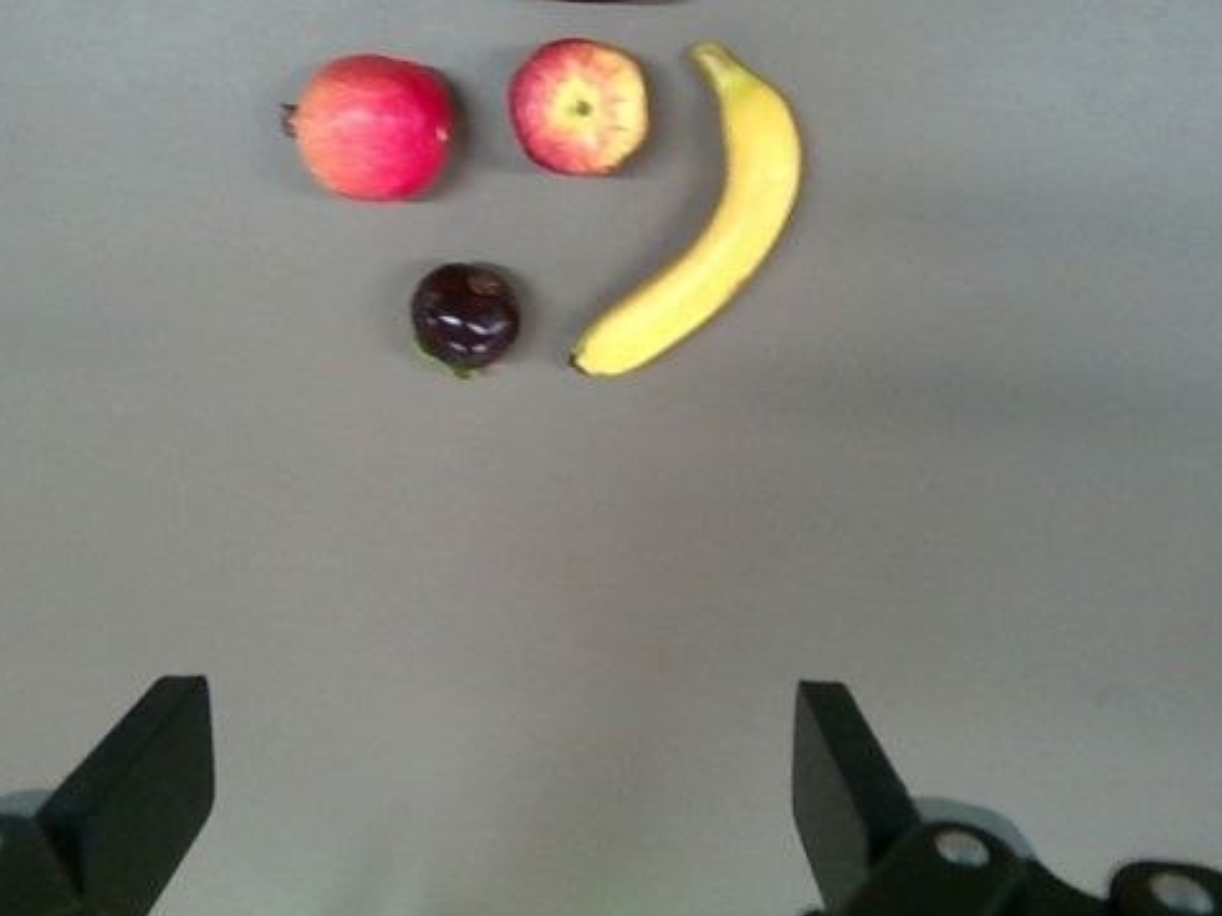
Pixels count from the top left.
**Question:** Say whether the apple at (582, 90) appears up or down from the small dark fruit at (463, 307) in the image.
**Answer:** up

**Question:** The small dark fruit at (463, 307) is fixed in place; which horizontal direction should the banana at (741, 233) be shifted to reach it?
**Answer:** left

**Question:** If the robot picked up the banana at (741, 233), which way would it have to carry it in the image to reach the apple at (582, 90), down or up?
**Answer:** up

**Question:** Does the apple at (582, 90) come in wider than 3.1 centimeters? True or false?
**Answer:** True.

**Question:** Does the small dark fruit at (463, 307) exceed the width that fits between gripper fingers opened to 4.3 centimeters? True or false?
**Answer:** True.

